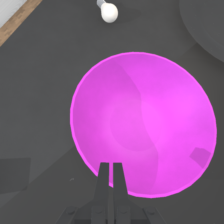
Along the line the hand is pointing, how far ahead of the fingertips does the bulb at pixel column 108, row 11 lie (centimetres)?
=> 18.6 cm
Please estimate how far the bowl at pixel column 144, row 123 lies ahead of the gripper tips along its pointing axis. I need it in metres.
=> 0.107 m
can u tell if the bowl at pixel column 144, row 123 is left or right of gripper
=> right
